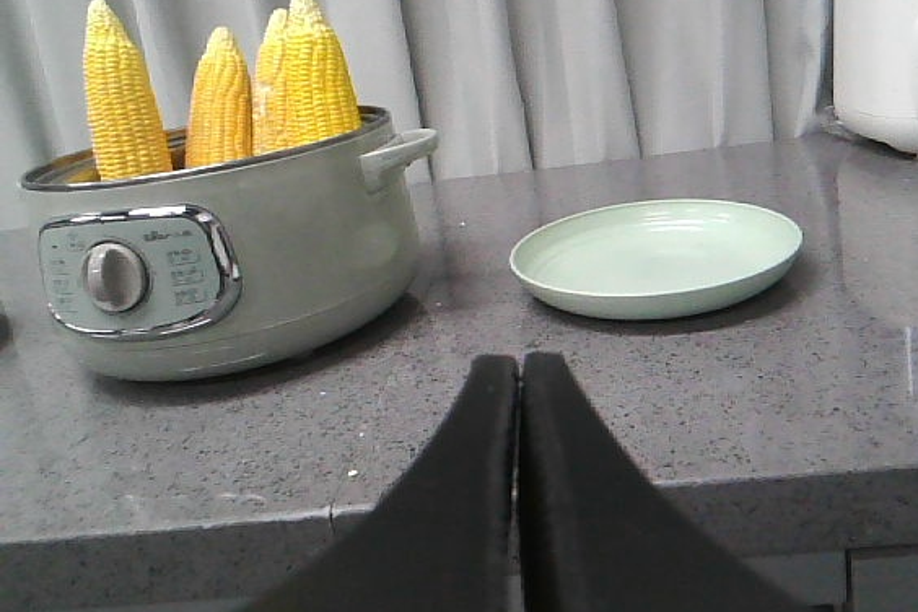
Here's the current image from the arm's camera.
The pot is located 37.8 cm from the end effector's fingertips.
